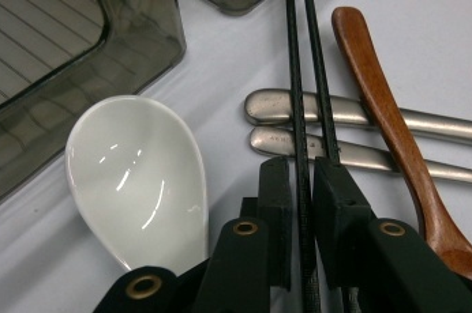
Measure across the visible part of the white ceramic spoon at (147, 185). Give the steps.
True size ≈ 4.1 cm
Edge pixels: (73, 192), (203, 180)
Size in pixels = sqrt((203 - 73)^2 + (192 - 180)^2) = 131 px
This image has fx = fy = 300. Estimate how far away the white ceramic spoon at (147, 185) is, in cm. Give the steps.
Depth = focal length * true size / size in pixels = 300 * 4.1 / 131 = 9.4 cm
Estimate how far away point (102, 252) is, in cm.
10.2
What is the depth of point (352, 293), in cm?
8.4
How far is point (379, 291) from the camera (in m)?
0.061
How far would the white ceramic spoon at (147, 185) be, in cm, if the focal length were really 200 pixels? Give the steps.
Depth = focal length * true size / size in pixels = 200 * 4.1 / 131 = 6.3 cm
